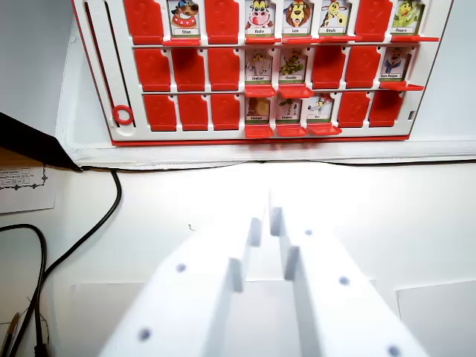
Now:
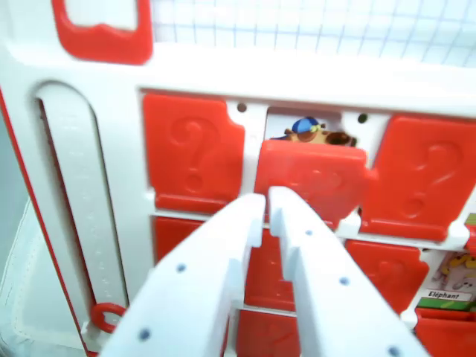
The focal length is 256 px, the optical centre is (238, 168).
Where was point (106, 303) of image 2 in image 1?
[118, 105]
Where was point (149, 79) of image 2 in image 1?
out of view
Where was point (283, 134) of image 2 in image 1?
[175, 7]
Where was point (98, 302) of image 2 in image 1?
[115, 105]
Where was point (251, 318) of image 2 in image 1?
[182, 99]
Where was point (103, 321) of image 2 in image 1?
[118, 118]
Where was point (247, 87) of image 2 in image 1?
out of view
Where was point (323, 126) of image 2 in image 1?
[187, 1]
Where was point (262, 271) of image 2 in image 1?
[180, 70]
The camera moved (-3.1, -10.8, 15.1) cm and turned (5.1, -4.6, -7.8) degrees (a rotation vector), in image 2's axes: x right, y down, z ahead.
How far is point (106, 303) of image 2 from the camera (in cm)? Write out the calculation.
Match in image 1: (118, 105)
Lens distortion: small
With the camera's turn undone = (118, 105) rotated by (-5.1, 4.6, 7.8) degrees = (152, 117)
Shift in y = 117 - 303 = -186 px
Pixels from centre = 117 - 168 = -51 px
Depth = (focal length * move down - pixels from centre * move ahead) / shift = (256 * (-10.8) - (-51) * 15.1) / (-186) = (-2764.8 - (-770.1)) / (-186) = -1994.7 / (-186) = 10.7 cm
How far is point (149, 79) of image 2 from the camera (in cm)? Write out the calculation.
Match in image 1: out of view, so can't triangulate
Estimated depth: about 6.5 cm
